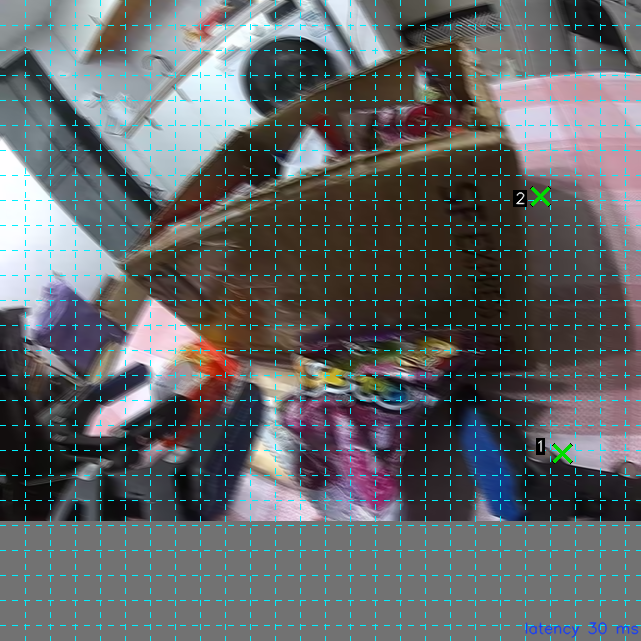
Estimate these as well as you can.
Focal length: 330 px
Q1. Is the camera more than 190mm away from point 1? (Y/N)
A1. N

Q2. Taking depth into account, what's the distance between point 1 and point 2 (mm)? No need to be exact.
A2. 171mm

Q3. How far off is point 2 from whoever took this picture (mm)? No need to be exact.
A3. 193mm or so.

